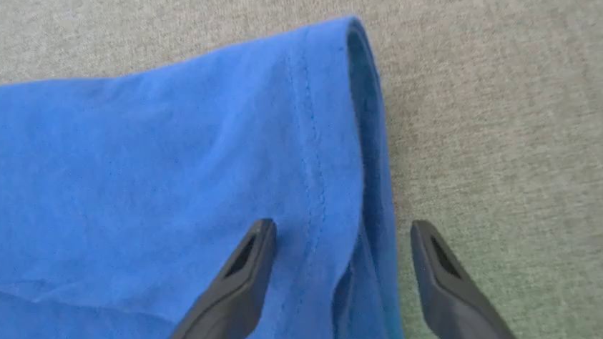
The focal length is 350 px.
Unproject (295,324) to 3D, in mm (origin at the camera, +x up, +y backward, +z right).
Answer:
(-44, -99, -2)

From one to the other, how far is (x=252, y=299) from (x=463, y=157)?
8.0 centimetres

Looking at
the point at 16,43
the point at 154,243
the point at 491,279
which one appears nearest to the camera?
the point at 491,279

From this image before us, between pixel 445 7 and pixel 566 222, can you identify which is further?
pixel 445 7

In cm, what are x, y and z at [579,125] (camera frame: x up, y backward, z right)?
(1.5, -10.6, 9.2)

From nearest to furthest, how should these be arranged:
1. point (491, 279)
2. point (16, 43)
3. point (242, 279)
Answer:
point (242, 279) < point (491, 279) < point (16, 43)

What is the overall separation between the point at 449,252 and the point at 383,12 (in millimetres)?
96

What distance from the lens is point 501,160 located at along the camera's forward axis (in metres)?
0.109

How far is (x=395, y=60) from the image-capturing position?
12.8 centimetres

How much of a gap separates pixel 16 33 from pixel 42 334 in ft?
0.473

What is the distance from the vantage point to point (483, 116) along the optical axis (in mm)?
115

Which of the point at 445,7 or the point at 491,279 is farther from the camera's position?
the point at 445,7

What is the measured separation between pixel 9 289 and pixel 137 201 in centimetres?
5.9

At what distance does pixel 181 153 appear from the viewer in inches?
5.02

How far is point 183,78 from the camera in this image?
0.130 m

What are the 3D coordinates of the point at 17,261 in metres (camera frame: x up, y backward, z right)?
(-0.035, -0.140, -0.106)

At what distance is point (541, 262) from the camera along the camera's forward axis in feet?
0.326

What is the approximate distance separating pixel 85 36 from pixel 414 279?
0.176 meters

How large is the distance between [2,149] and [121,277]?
7.5 cm

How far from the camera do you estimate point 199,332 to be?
7.0 cm

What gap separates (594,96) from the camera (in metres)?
0.108

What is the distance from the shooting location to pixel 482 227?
0.106m

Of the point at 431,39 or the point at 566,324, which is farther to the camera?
the point at 431,39
